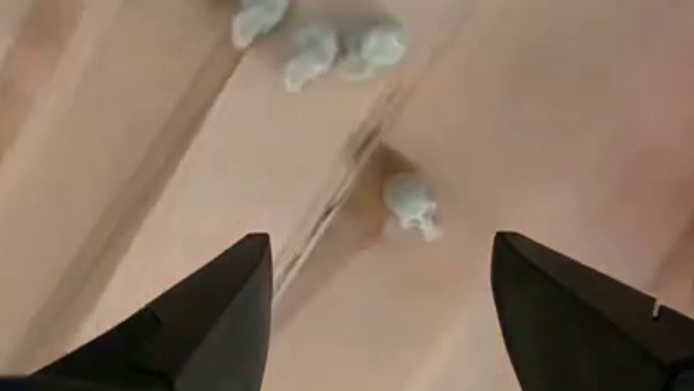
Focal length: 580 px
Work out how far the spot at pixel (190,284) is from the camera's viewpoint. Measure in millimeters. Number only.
81
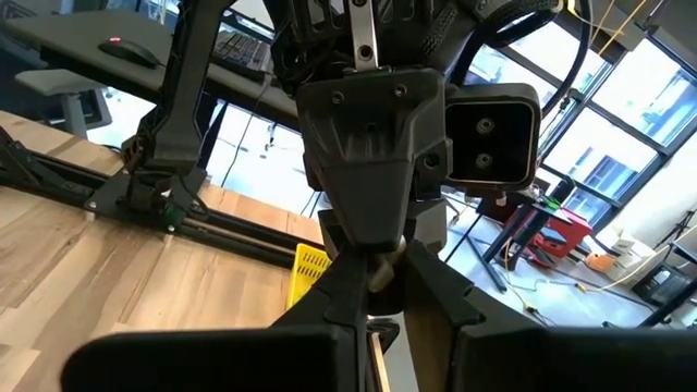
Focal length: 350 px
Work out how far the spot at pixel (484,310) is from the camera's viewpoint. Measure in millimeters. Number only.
64
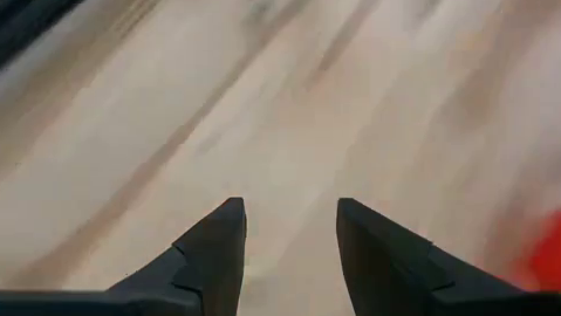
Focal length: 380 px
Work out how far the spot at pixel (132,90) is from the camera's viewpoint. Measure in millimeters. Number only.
214
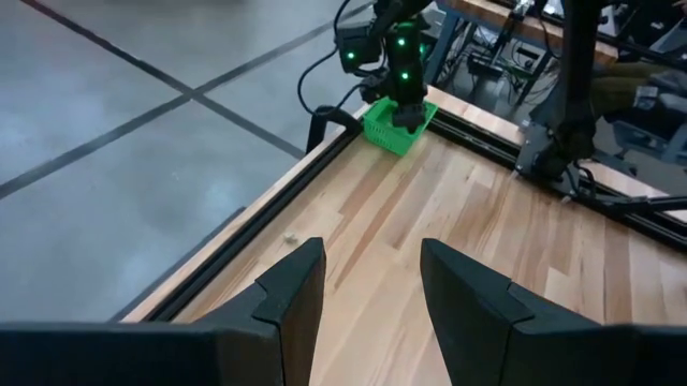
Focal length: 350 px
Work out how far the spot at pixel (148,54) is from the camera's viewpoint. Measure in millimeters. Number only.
2266
